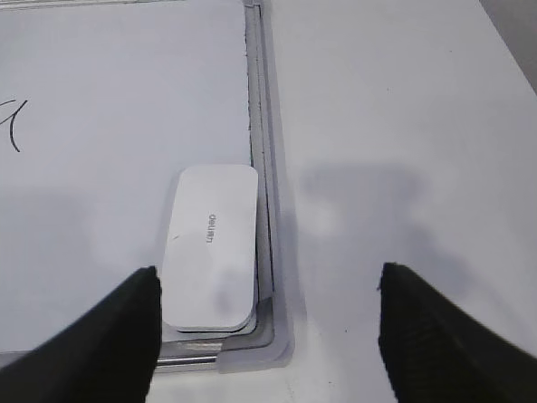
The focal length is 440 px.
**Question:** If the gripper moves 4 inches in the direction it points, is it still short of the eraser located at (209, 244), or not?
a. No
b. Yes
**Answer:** b.

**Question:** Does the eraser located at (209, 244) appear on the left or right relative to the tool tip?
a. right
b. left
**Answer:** b.

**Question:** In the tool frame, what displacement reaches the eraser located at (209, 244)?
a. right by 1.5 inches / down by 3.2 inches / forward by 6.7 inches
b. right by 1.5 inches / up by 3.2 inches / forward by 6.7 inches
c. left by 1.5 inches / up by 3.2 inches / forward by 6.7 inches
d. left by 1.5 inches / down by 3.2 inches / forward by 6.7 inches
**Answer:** d.

